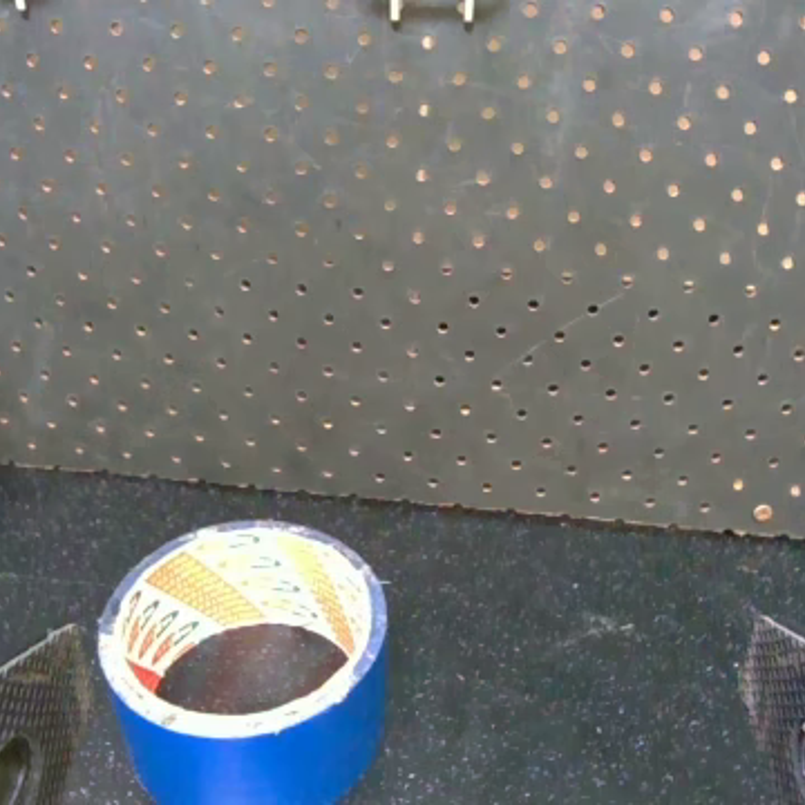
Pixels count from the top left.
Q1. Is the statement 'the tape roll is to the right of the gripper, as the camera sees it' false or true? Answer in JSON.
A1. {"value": "false"}

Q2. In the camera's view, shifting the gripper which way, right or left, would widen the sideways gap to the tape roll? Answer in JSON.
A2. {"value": "right"}

